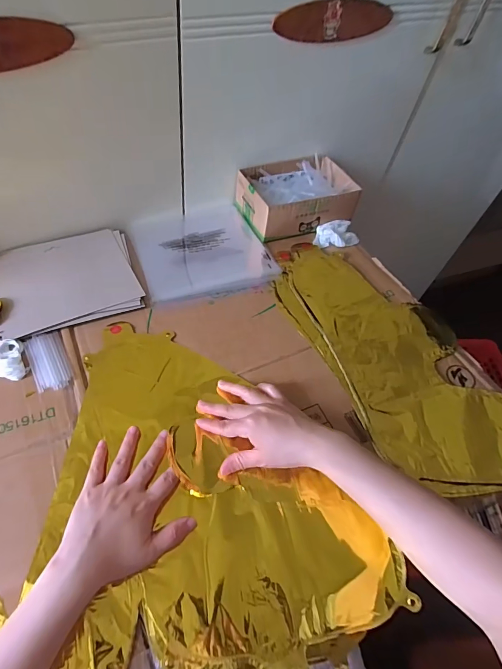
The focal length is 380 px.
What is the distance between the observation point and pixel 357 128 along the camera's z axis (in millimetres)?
782

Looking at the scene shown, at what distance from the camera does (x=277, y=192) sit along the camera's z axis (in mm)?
661

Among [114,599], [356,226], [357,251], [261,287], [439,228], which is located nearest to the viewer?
[114,599]

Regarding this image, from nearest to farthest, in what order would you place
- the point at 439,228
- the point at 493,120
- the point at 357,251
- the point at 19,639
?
the point at 19,639 < the point at 357,251 < the point at 493,120 < the point at 439,228

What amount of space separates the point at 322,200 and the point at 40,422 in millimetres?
537

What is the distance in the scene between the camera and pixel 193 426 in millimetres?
453

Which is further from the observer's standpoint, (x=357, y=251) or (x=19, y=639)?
(x=357, y=251)

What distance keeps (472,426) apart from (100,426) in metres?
0.453

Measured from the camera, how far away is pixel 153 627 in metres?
0.343

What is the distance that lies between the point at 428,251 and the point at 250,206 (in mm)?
985

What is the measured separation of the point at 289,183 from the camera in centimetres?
69.3

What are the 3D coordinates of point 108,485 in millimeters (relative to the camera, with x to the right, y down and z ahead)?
(-150, 157, 383)

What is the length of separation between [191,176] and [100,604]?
2.112ft

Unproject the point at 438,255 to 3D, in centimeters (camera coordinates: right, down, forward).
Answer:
(64.8, -28.2, 138.3)

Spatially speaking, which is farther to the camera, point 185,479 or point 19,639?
point 185,479

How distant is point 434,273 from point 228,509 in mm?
1285

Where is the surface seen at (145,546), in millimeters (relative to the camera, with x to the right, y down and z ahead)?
(-102, 202, 355)

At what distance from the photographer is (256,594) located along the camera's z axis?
372 mm

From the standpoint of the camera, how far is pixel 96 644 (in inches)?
12.81

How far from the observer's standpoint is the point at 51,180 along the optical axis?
1.847 feet

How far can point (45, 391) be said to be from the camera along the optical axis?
1.459 ft

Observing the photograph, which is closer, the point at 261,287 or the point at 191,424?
the point at 191,424

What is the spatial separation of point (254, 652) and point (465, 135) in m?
1.397
